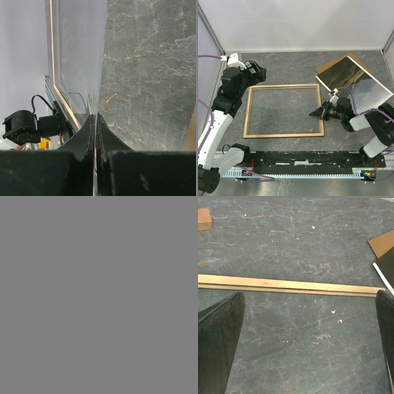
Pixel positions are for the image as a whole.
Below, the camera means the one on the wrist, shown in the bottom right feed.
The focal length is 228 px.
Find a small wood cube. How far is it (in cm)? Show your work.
Pixel: (201, 219)
Edge pixels: (200, 208), (203, 230)
Span in pixels = √((203 − 200)² + (230 − 208)²) = 22 px
Physical span ≈ 4.0 cm
Distance from the camera = focal length × physical span / span in pixels = 228 × 4.0 / 22 = 41.5 cm
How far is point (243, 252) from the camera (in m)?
0.448
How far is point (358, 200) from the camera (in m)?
0.640
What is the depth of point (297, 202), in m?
0.550
